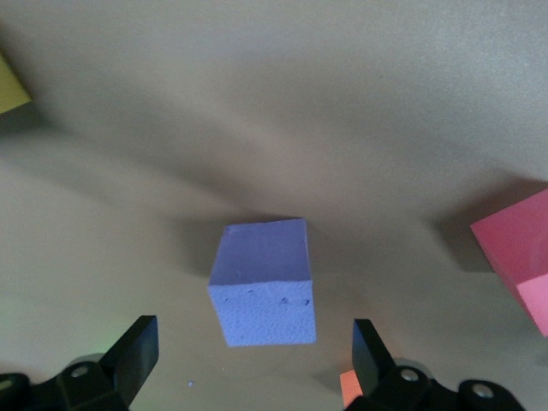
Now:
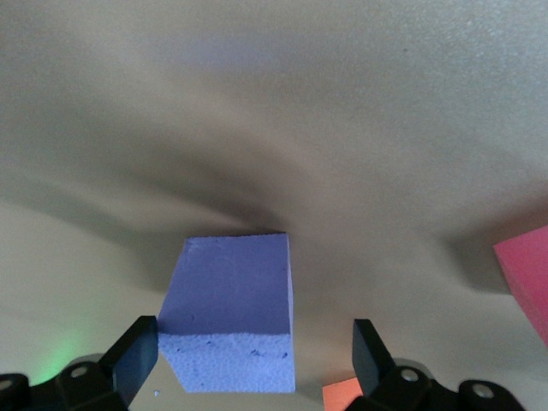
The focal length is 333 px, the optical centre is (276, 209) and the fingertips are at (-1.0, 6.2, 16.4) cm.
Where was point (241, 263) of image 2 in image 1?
[269, 239]
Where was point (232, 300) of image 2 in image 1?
[265, 261]
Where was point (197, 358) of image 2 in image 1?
[240, 308]
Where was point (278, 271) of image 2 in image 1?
[299, 242]
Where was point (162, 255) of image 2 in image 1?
[204, 241]
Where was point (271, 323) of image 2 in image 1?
[296, 273]
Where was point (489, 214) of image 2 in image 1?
[462, 198]
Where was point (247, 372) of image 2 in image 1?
[278, 321]
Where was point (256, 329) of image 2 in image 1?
[285, 277]
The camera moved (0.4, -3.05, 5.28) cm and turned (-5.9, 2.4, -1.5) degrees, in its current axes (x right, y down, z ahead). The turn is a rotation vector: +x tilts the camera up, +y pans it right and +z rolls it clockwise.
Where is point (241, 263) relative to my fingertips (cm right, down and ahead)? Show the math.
Same point in image 1: (269, 239)
Lens distortion: small
Without the rotation = (269, 239) rotated by (5.9, -2.4, 1.5) degrees = (255, 204)
Disparity in y = 204 - 263 = -59 px
Pixels from centre = 204 - 209 = -5 px
Depth = (focal length · move down - pixels from centre · move ahead) / disparity = (333 · (-3.05) - (-5) · 5.28) / (-59) = (-1015.65 - (-26.4)) / (-59) = -989.25 / (-59) = 16.8 cm
Right of the camera = (x - centre x) · depth / focal length = (241 - 276) · 16.8 / 333 = -1.8 cm
Down from the camera = (y - centre y) · depth / focal length = (263 - 209) · 16.8 / 333 = 2.7 cm
From the fingertips = (right, down, depth) - fingertips = (-1.8, 2.7, 16.8) - (-1.0, 6.2, 16.4) = (-0.8, -3.5, 0.4) cm
Between the fingers? no
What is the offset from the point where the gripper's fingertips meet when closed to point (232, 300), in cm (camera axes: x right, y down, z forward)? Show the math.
Same point in image 1: (265, 261)
Lens distortion: small
Without the rotation = (265, 261) rotated by (5.9, -2.4, 1.5) degrees = (250, 226)
Disparity in y = 226 - 300 = -74 px
Pixels from centre = 226 - 209 = 17 px
Depth = (focal length · move down - pixels from centre · move ahead) / disparity = (333 · (-3.05) - 17 · 5.28) / (-74) = (-1015.65 - 89.76) / (-74) = -1105.41 / (-74) = 14.9 cm
Right of the camera = (x - centre x) · depth / focal length = (232 - 276) · 14.9 / 333 = -2.0 cm
Down from the camera = (y - centre y) · depth / focal length = (300 - 209) · 14.9 / 333 = 4.1 cm
From the fingertips = (right, down, depth) - fingertips = (-2.0, 4.1, 14.9) - (-1.0, 6.2, 16.4) = (-1.0, -2.1, -1.5) cm
Between the fingers? no
